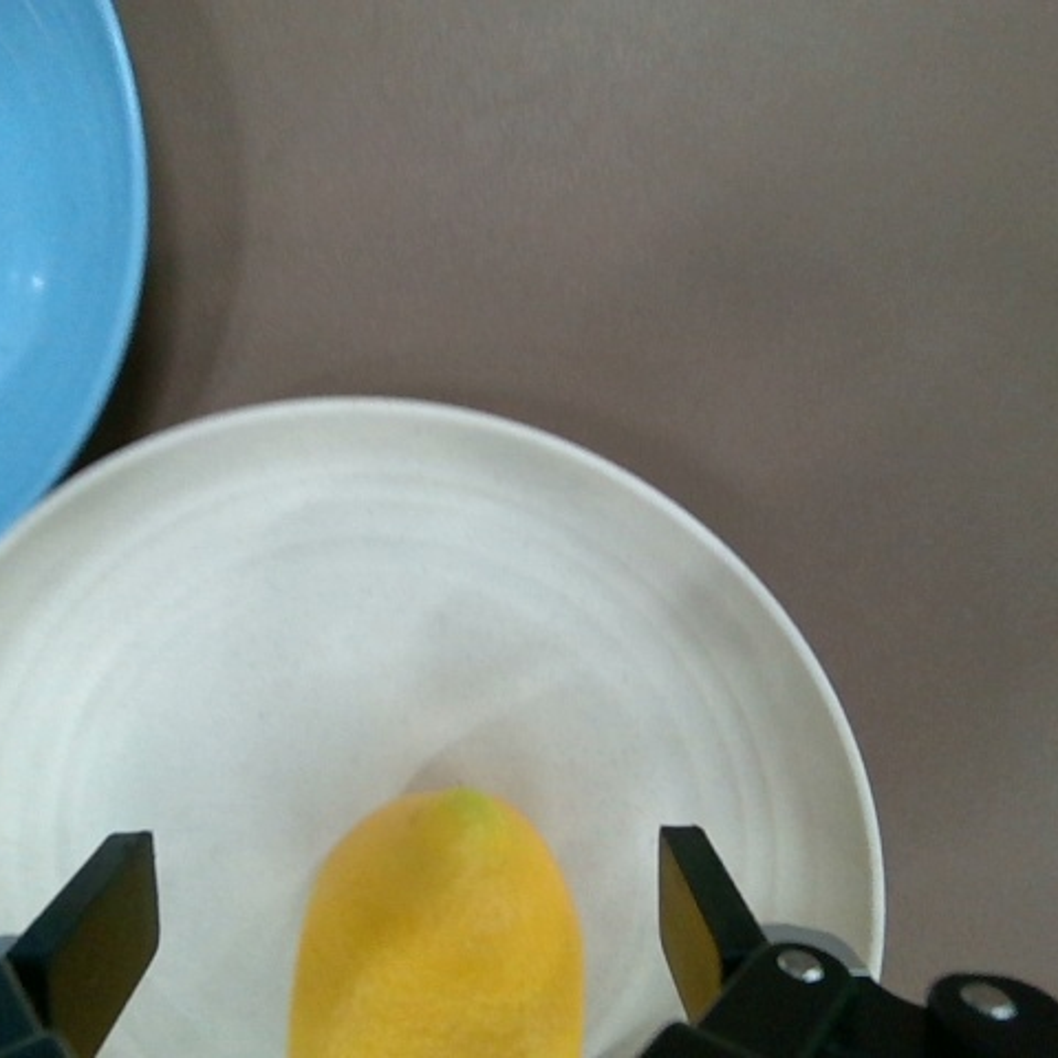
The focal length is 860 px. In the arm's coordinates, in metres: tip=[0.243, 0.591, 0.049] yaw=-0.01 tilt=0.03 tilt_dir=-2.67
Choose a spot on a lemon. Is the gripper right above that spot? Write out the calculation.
Lemon: at (441, 935)
Going straight down, the gripper lands at: (409, 835)
Offset right in the image ≈ 0.007 m
Offset up in the image ≈ -0.014 m
Image right, in the arm's axes = (cos(yaw), sin(yaw)) = (cos(-0.01), sin(-0.01)) = (1.000, -0.010)
Image up, in the arm's axes = (-sin(yaw), cos(yaw)) = (0.010, 1.000)
Move = offset right × image right + offset up × image up = 0.007 × (1.000, -0.010) + (-0.014) × (0.010, 1.000) = (0.007, -0.014) m
Goal = tip + move = (0.243, 0.591) + (0.007, -0.014) = (0.250, 0.577) m
Distance to move = √(0.007² + (-0.014)²) = 0.016 m
Lined up (within 0.02 m)? 0.016 < 0.02, so yes
